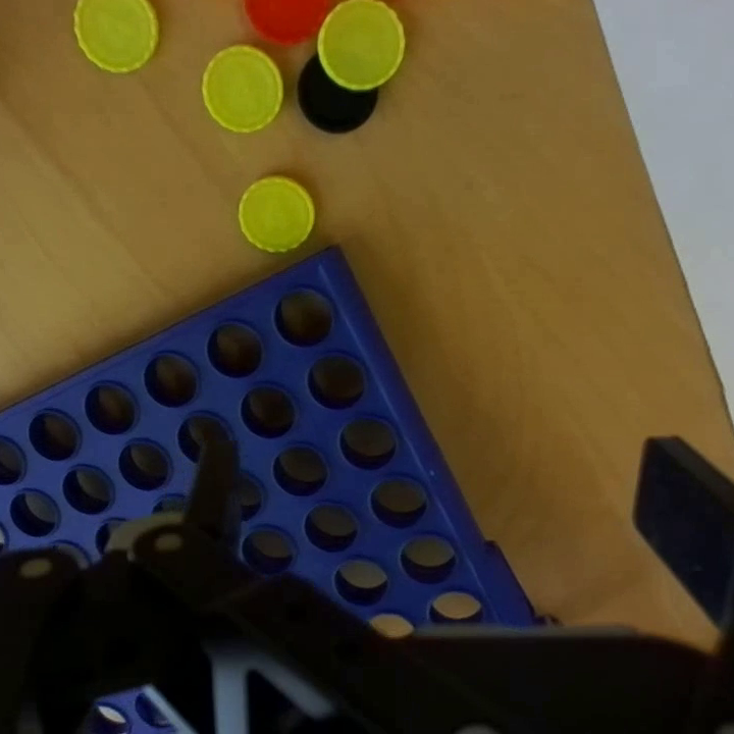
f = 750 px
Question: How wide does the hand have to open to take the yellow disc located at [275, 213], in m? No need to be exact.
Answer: about 0.03 meters

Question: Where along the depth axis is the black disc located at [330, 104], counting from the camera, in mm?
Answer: about 291 millimeters

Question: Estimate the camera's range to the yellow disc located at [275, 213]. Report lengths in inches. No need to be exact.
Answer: about 12 inches

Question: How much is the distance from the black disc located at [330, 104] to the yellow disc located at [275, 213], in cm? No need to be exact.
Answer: about 5 centimeters

